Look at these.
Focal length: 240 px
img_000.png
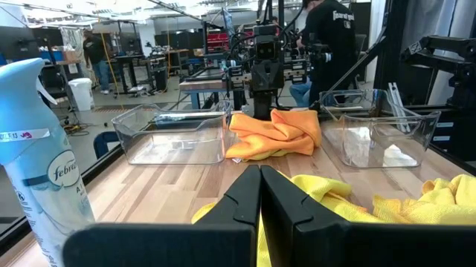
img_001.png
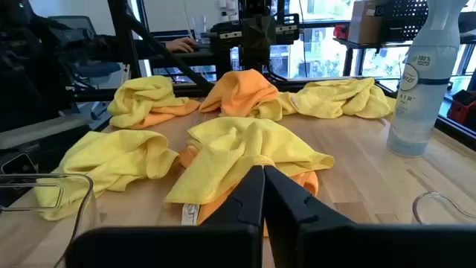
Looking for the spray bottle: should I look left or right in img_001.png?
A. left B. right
B.
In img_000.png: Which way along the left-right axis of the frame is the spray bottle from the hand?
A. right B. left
B.
